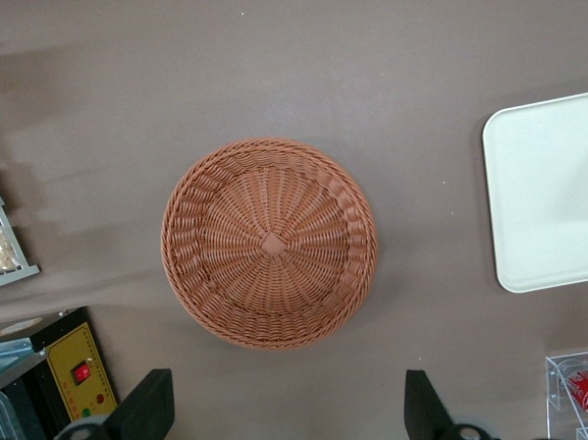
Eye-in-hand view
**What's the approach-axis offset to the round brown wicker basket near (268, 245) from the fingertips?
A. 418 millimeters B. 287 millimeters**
A

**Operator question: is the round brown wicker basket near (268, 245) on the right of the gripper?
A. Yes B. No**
B

